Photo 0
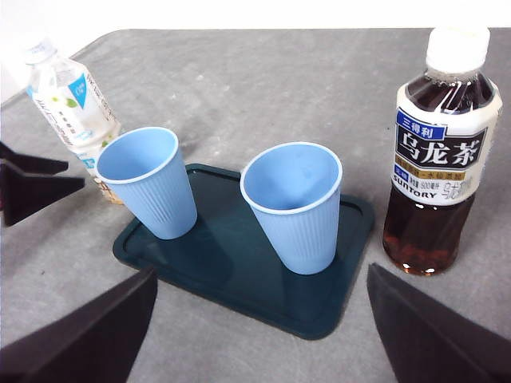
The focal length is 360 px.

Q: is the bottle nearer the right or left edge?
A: Right.
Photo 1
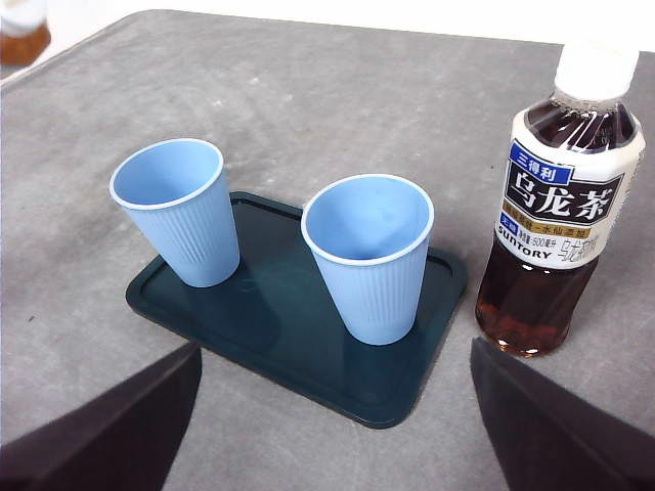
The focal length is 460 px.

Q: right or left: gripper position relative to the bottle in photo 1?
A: Left.
